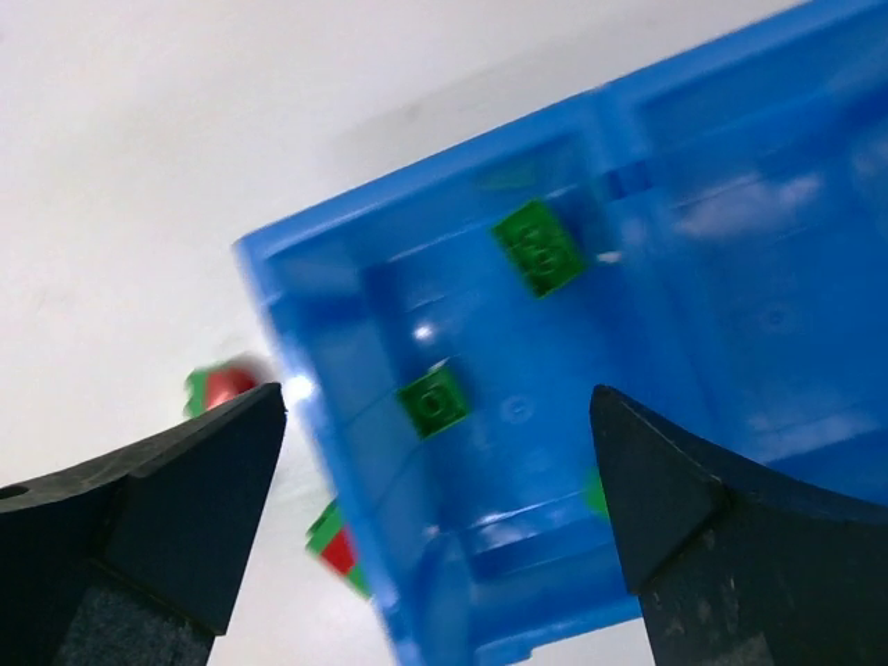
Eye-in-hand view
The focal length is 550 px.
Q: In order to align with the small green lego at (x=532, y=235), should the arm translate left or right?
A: Looks like right.
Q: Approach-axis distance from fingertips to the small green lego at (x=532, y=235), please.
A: 5.7in ahead.
